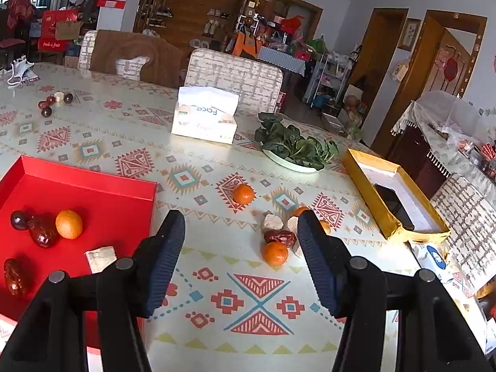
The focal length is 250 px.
### Is this statement true or false: the orange at pixel (69, 224) is smaller than the white box at pixel (208, 124) in real life?
True.

### Would a computed width ratio of the orange at pixel (69, 224) over the white box at pixel (208, 124) below one be a mistake?
No.

### If the dark brown fruit at pixel (44, 235) were pushed a little toward the right edge of the frame, would it get farther from the centre?
No.

